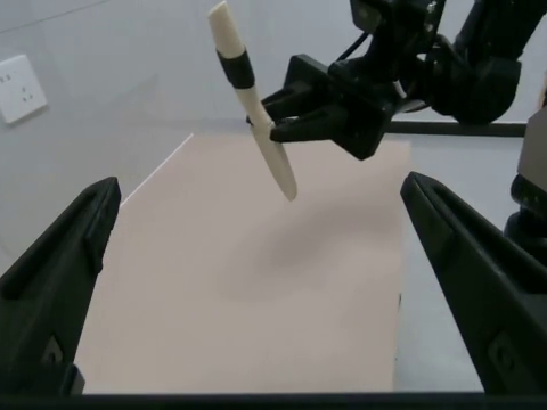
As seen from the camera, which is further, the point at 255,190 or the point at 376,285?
the point at 255,190

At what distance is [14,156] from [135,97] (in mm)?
343

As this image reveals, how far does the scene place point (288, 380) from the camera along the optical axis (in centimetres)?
45.0

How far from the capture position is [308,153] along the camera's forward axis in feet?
3.114

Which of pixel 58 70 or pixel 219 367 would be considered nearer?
pixel 219 367

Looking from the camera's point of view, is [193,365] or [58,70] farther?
[58,70]

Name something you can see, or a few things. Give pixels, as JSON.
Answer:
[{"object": "knife", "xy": [255, 108]}]

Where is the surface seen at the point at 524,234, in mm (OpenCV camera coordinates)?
(327, 38, 518)

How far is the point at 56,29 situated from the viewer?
618 millimetres

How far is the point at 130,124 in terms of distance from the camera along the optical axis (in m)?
0.833

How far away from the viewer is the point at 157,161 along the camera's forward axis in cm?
94.9

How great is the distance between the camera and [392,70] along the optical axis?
14.94 inches

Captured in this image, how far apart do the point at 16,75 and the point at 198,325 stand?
488 mm

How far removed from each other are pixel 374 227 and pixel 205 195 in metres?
0.363

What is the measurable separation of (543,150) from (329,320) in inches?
12.79

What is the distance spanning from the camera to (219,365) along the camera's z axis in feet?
1.555

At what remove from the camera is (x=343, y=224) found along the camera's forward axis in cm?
69.5

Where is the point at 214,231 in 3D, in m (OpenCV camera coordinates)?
(-0.116, 0.052, 0.708)
